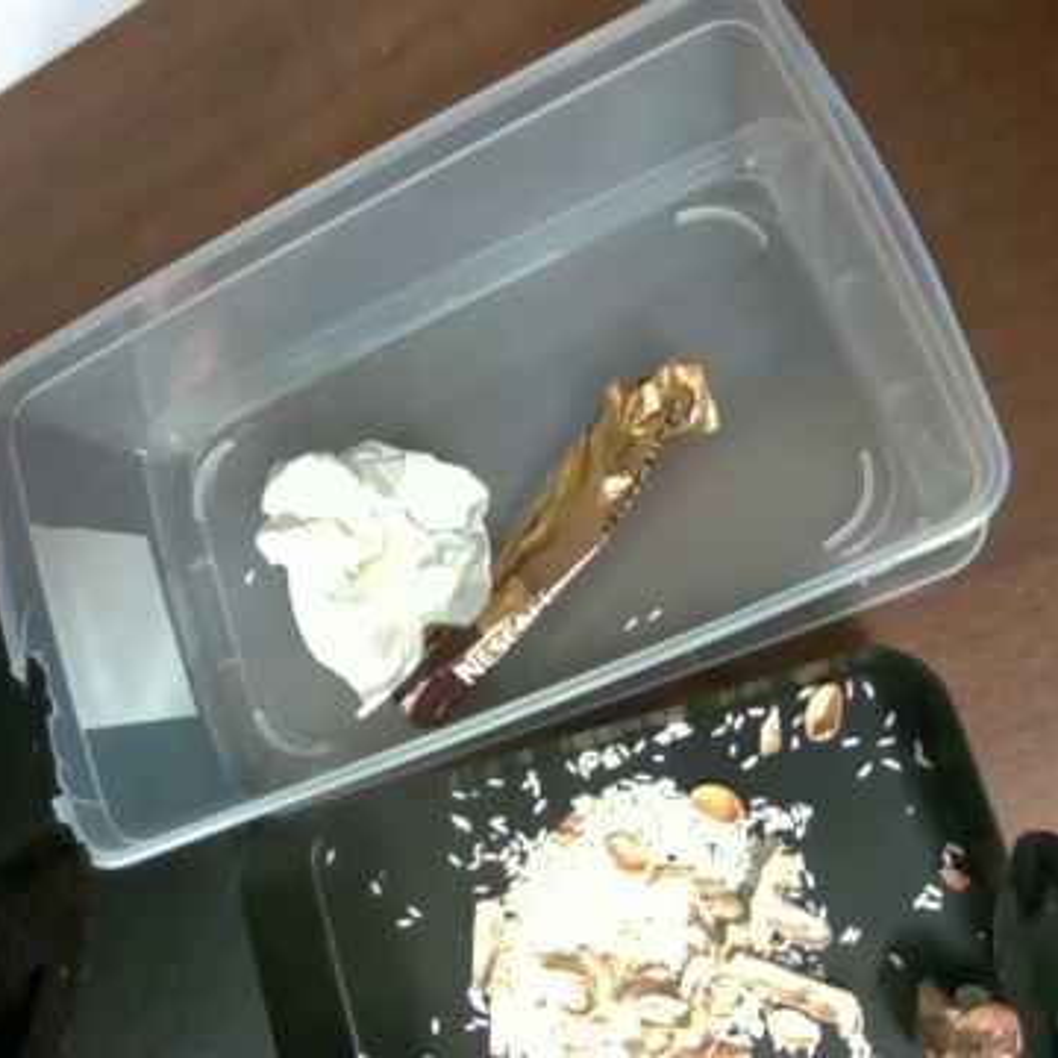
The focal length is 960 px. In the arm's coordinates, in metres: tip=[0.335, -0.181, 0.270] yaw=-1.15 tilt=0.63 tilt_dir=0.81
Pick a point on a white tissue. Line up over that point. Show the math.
White tissue: at (374, 533)
Where the gripper would land: (736, 724)
Offset right in the picture ≈ -0.127 m
Offset up in the picture ≈ 0.070 m
Picture right, in the arm's axes = (cos(yaw), sin(yaw)) = (cos(-1.15), sin(-1.15)) = (0.408, -0.913)
Picture up, in the arm's axes = (-sin(yaw), cos(yaw)) = (0.913, 0.408)
Move = offset right × picture right + offset up × picture up = -0.127 × (0.408, -0.913) + 0.070 × (0.913, 0.408) = (0.012, 0.145) m
Target = tip + move = (0.335, -0.181) + (0.012, 0.145) = (0.347, -0.036) m
Distance to move = √(0.012² + 0.145²) = 0.145 m
Lined up already (within 0.02 m)? 0.145 ≥ 0.02, so no
